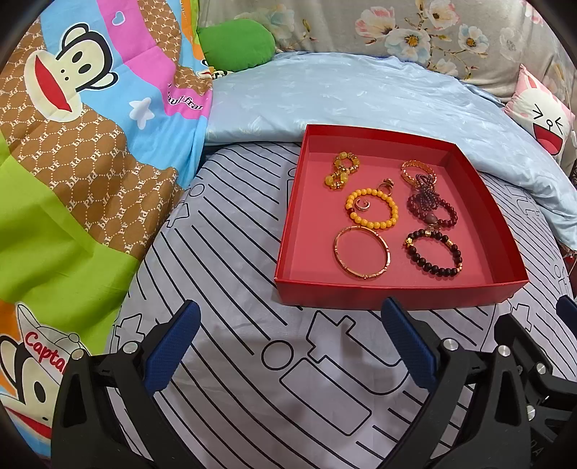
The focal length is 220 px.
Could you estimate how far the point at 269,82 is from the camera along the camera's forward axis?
0.495 meters

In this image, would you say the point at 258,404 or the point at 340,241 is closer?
the point at 258,404

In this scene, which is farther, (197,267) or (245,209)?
(245,209)

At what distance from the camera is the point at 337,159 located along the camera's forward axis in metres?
0.303

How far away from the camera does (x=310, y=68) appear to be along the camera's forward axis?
604mm

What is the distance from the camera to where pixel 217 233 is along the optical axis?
0.242 meters

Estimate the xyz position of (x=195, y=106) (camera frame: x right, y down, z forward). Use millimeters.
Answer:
(-203, -279, 397)

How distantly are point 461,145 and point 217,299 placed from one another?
1.432ft

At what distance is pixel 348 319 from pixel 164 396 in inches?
7.14

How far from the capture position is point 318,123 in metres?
0.310

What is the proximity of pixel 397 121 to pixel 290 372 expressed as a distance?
0.408 metres

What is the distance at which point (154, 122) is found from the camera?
1.015ft

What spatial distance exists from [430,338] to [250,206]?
0.236 metres

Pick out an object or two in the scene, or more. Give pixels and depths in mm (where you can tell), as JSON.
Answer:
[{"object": "shallow red cardboard tray", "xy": [373, 296], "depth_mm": 149}, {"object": "dark beaded bracelet", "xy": [433, 253]}, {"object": "yellow bead bracelet", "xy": [373, 209]}, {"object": "striped grey bedsheet", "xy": [231, 274], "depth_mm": 210}, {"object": "thin gold bangle", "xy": [362, 251]}]

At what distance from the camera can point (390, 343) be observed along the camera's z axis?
15.6cm

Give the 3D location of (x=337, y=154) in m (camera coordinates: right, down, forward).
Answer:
(0.073, -0.120, 0.314)

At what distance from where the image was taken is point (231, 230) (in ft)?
0.800

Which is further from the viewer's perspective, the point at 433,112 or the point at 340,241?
the point at 433,112
